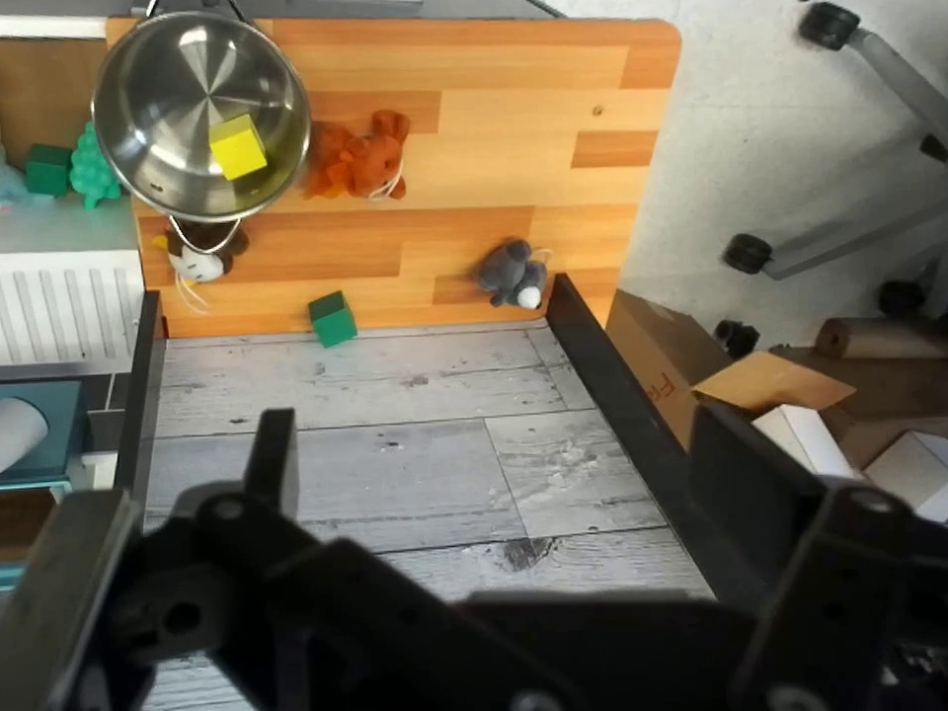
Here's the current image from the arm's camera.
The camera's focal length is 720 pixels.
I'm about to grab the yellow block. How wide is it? 1.4 inches
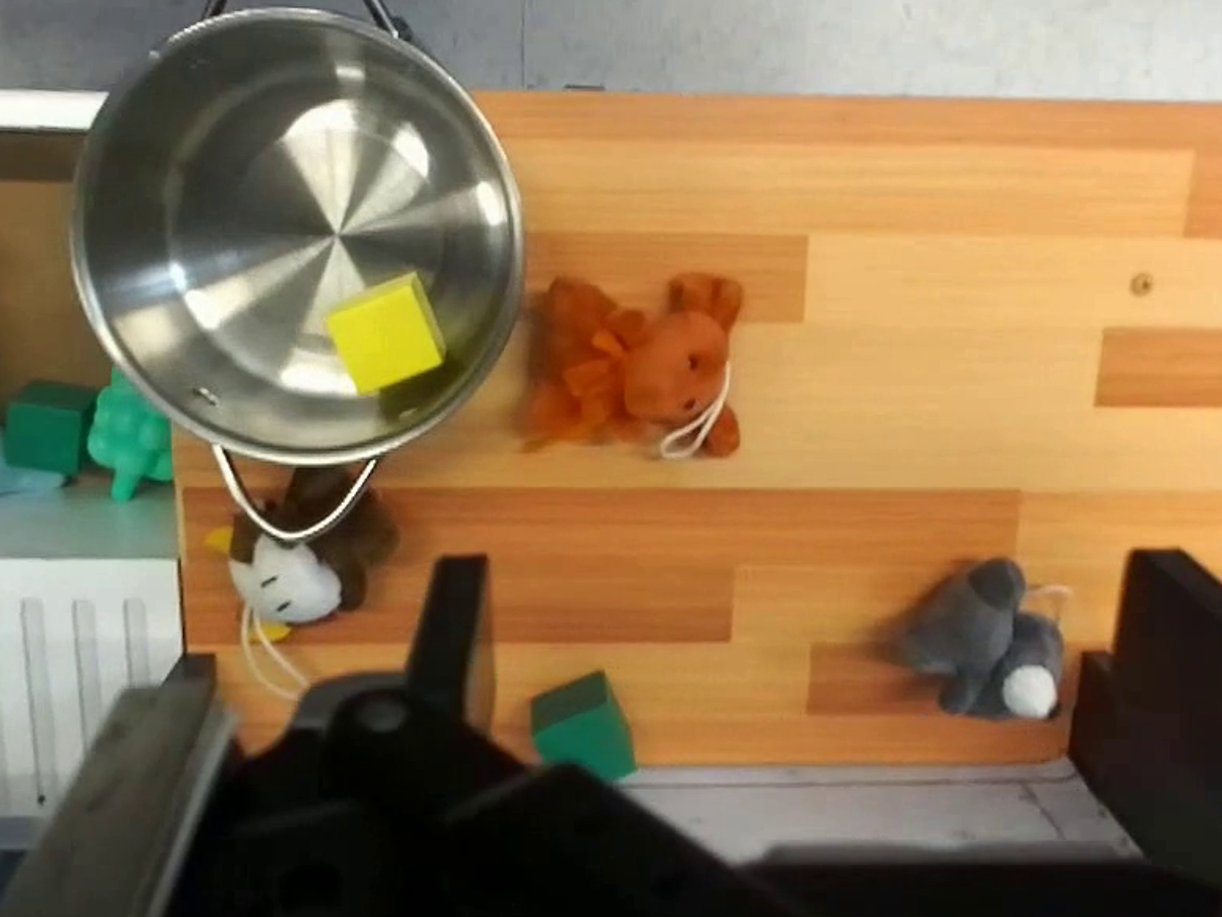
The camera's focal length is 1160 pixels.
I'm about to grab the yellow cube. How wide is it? 1.4 inches
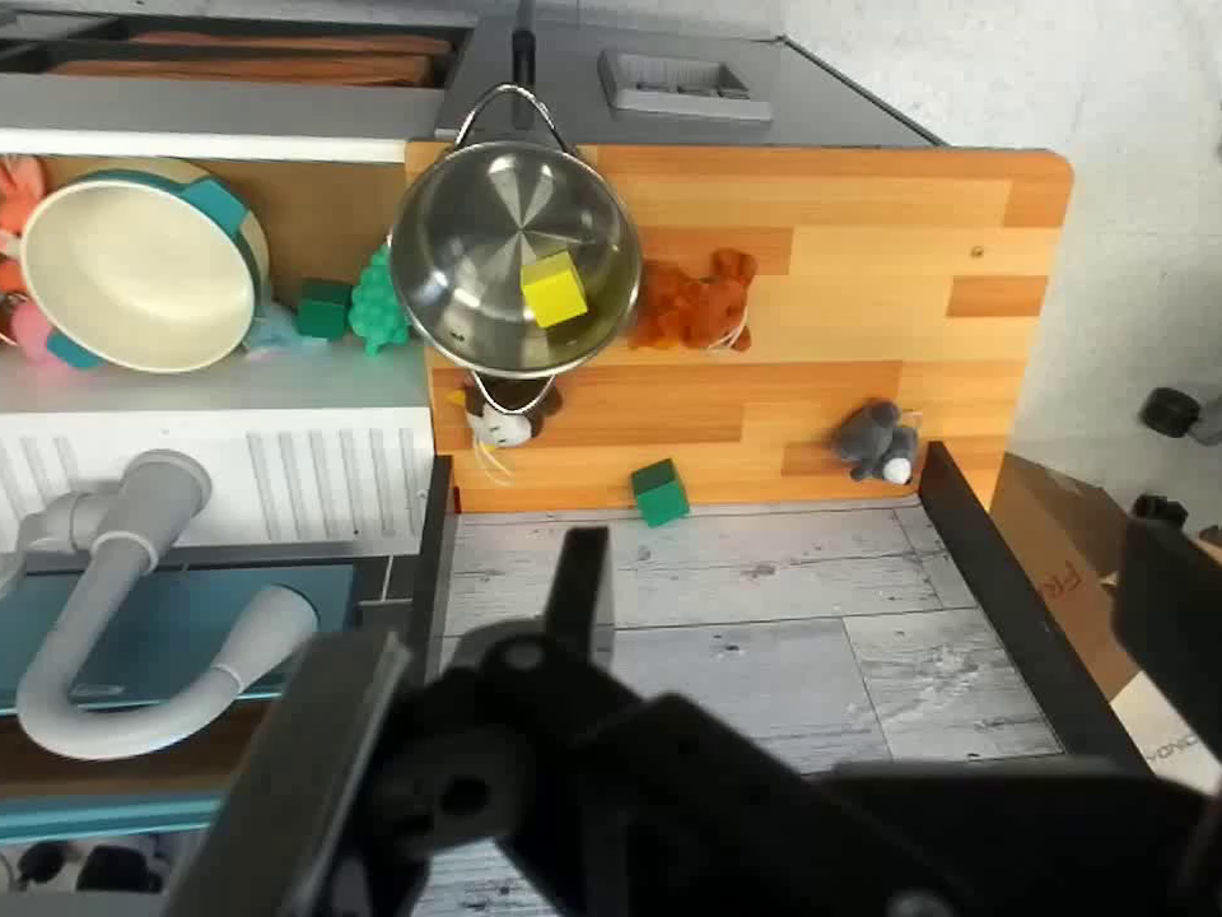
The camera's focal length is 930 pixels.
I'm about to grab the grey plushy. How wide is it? 2.0 inches
